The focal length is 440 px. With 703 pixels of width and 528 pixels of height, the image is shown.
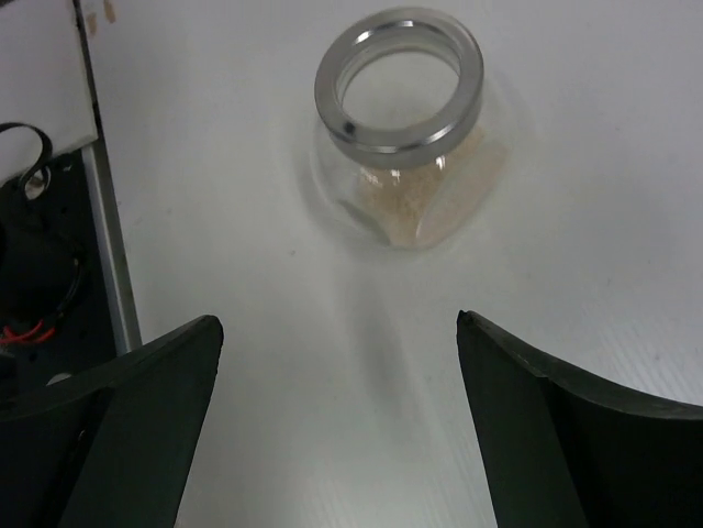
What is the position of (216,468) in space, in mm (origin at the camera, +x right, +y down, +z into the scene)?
(-80, 118, 253)

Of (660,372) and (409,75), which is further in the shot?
(409,75)

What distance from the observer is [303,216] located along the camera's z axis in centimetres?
28.3

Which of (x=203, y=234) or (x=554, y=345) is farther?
(x=203, y=234)

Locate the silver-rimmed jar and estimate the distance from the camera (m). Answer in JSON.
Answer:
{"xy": [406, 198], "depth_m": 0.266}

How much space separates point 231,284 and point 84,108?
0.20 metres

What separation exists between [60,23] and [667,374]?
52.2 centimetres

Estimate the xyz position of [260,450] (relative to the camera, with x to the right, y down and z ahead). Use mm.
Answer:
(-54, 106, 250)

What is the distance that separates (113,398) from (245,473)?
0.19m

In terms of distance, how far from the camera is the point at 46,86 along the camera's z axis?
1.192 ft

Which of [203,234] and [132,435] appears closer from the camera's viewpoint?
[132,435]

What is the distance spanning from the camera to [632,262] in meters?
0.23

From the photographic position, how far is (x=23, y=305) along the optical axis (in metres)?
0.27

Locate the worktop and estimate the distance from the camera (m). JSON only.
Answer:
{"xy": [582, 220], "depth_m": 0.242}

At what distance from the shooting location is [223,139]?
0.32 meters

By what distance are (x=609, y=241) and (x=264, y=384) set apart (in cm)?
21.3

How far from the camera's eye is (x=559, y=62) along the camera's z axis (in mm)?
270

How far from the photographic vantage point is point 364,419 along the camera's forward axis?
0.794 feet

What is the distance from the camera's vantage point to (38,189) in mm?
327
